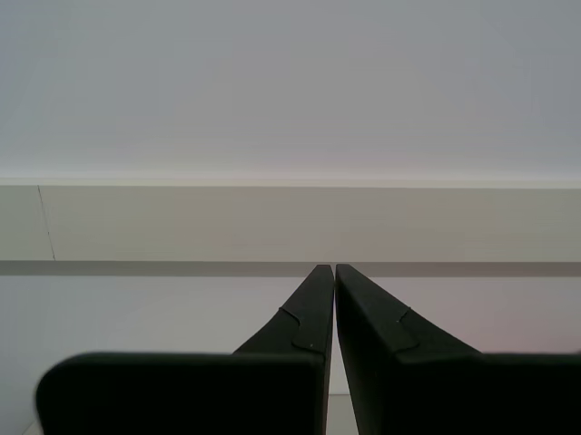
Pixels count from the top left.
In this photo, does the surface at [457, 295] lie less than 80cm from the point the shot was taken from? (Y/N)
Y

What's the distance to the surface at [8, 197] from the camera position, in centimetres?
45.0cm

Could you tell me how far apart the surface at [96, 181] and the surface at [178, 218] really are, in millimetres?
112mm

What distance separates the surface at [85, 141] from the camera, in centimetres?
43.7cm

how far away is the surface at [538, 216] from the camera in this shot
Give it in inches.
18.0in

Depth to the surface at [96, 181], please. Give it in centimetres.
44.7cm

